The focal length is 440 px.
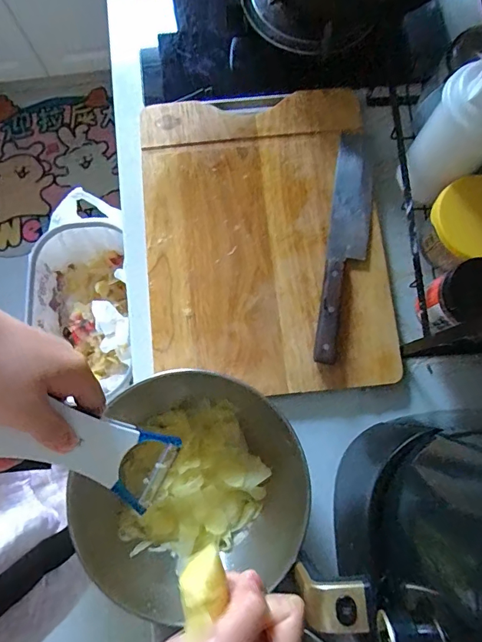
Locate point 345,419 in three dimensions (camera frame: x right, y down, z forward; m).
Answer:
(0.120, 0.113, 0.505)

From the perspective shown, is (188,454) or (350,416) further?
(350,416)

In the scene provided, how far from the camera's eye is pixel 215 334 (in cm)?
50.3

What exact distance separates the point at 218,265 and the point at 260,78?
325 mm

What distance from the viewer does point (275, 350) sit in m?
0.50

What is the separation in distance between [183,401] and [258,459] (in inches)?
4.03

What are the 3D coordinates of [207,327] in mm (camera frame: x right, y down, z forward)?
(-39, 8, 506)

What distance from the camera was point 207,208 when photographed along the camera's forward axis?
537 mm

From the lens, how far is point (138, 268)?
1.957 feet

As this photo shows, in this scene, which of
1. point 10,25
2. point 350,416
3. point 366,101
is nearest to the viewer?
point 350,416

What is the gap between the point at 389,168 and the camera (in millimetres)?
554

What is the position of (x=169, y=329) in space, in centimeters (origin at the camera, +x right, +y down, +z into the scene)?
(-8.3, 1.0, 50.6)

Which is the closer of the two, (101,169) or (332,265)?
(332,265)

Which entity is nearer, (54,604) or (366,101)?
(54,604)

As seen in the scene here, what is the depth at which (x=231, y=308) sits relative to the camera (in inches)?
20.06

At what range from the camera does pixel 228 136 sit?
0.56 metres

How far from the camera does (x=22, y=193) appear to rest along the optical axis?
4.684ft

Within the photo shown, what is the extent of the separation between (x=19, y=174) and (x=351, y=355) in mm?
1409

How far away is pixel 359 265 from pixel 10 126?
1.48 m

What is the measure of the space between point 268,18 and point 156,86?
7.20 inches

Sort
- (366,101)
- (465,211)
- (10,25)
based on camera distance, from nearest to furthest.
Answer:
(465,211)
(366,101)
(10,25)

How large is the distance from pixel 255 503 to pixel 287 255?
0.28 m

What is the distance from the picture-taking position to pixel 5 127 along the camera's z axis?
1494mm
